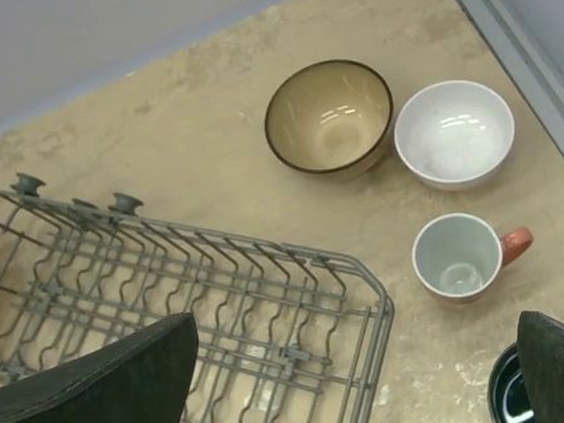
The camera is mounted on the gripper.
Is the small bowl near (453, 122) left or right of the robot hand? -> right
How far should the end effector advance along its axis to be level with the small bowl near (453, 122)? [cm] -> 37
